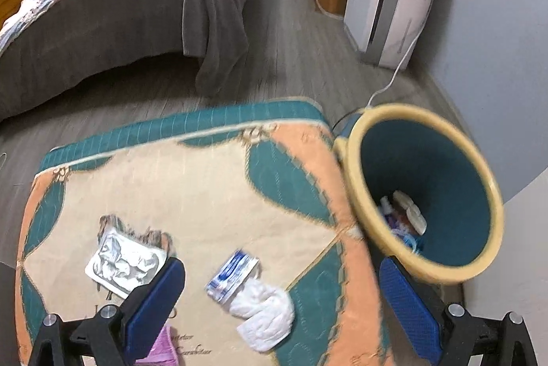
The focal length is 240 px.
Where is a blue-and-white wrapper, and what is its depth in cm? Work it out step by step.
Location: (232, 273)
Endpoints: (221, 266), (244, 287)
Span in the image = √((244 - 221)² + (287 - 266)²) = 31 px
Real span ≈ 2.9 cm
Depth = focal length × real span / span in the image = 240 × 2.9 / 31 = 22.5 cm
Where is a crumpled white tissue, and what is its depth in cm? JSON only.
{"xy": [266, 311], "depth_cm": 19.4}
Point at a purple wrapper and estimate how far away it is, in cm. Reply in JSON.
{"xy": [159, 350], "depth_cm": 17.3}
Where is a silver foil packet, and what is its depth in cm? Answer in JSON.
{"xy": [126, 261], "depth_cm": 21.7}
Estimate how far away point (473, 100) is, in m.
0.556
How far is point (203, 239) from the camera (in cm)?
24.8
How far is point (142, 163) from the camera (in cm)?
28.9
